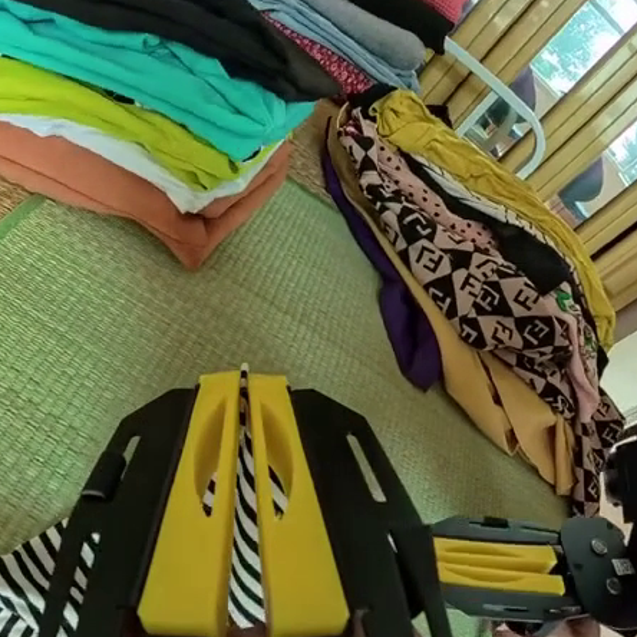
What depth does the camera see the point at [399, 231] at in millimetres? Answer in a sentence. The camera's distance to the point at [399, 231] comes out to 458 millimetres.
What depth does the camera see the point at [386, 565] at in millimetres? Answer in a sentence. The camera's distance to the point at [386, 565] comes out to 66 millimetres.
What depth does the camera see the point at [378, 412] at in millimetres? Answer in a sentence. The camera's distance to the point at [378, 412] comes out to 374 millimetres.
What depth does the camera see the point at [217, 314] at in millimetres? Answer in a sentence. The camera's distance to the point at [217, 314] comes out to 327 millimetres.
